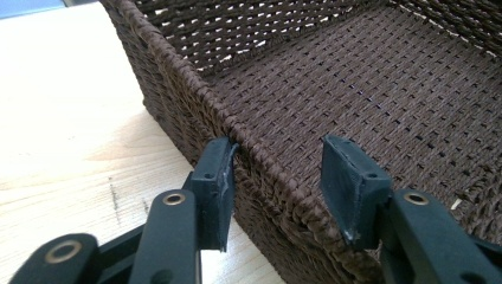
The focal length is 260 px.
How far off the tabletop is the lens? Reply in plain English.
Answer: It's 8 inches up.
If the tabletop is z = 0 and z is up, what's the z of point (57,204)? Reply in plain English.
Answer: Its height is 0 inches.
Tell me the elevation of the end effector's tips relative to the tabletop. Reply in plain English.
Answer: I'd estimate 4 inches.
